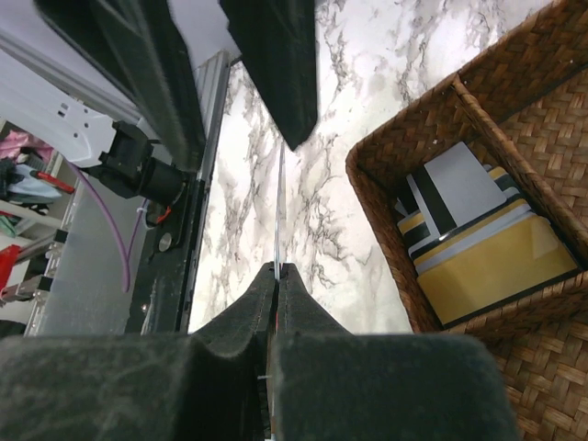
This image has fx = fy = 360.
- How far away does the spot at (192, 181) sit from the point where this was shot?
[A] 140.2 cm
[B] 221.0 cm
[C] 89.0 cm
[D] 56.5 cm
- D
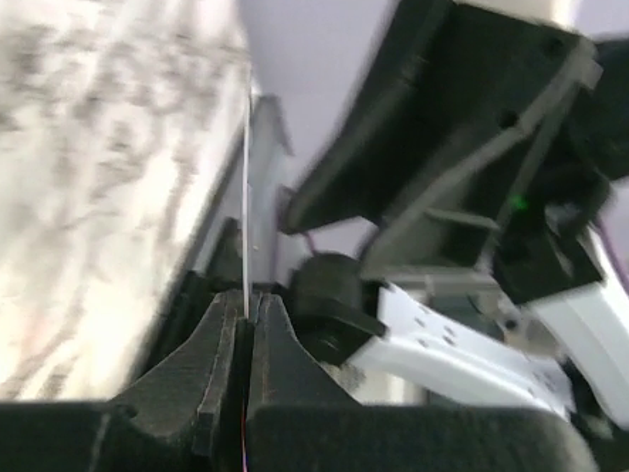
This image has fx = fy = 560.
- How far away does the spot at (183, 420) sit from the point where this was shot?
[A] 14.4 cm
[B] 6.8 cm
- B
